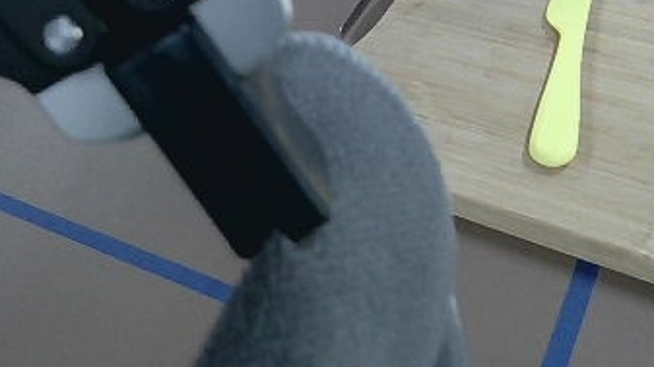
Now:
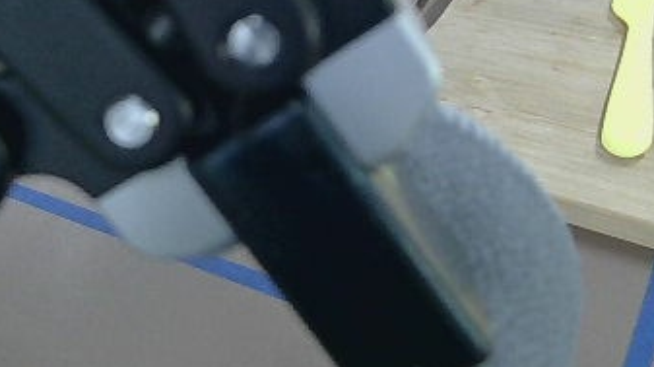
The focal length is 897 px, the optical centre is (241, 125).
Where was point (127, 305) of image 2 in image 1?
[62, 303]
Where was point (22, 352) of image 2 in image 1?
out of view
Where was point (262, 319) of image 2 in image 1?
[196, 319]
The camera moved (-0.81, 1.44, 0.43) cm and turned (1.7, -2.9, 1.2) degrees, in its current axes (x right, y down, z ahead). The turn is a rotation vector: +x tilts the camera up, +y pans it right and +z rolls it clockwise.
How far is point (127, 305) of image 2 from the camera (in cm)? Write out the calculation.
Match in image 1: (62, 303)
Lens distortion: small
With the camera's turn undone = (62, 303) rotated by (-1.7, 2.9, -1.2) degrees = (112, 332)
Shift in y = 332 - 305 = 27 px
Pixels from centre = 332 - 125 = 207 px
Depth = (focal length × move down - pixels from centre × move ahead) / shift = (897 × 1.44 - 207 × 0.43) / 27 = (1291.68 - 89.01) / 27 = 1202.67 / 27 = 44.5 cm
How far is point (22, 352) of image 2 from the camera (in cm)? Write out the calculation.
Match in image 1: out of view, so can't triangulate
Estimated depth ≈ 44.2 cm
